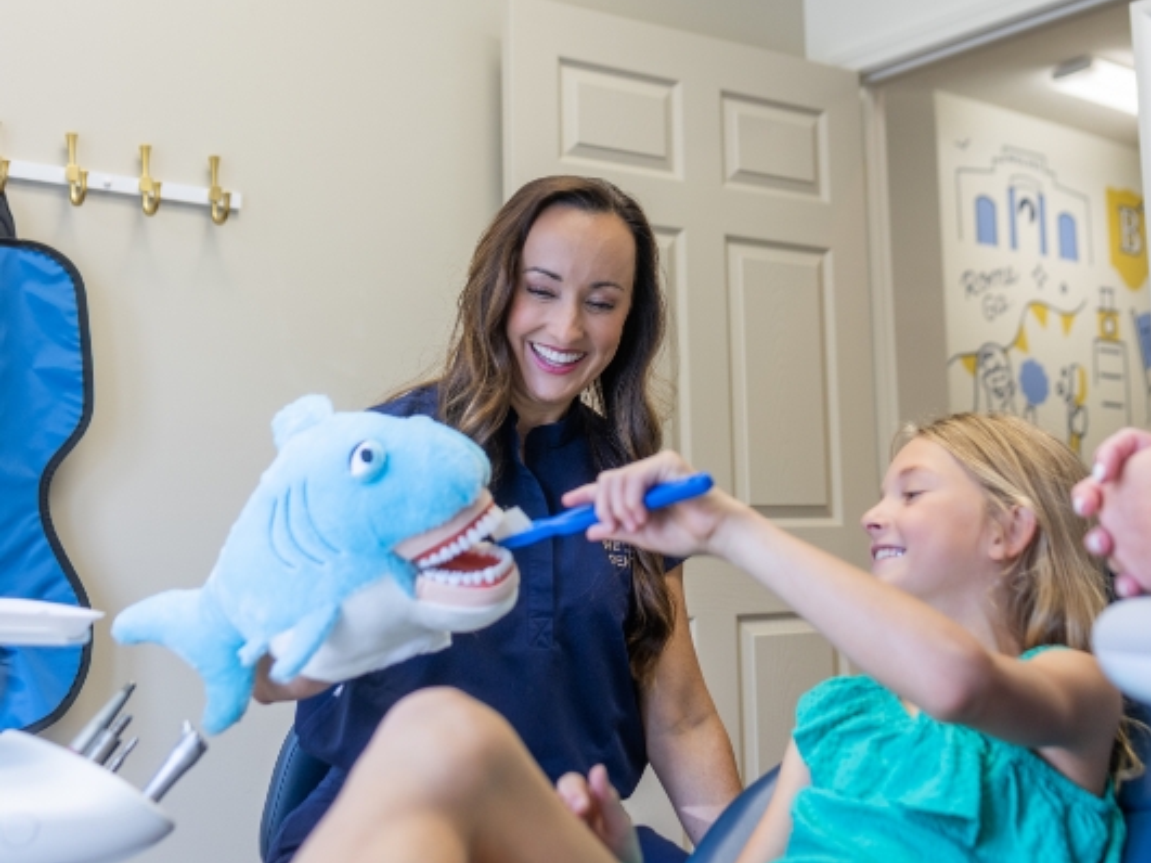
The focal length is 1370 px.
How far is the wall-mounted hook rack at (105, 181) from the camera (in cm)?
223.6
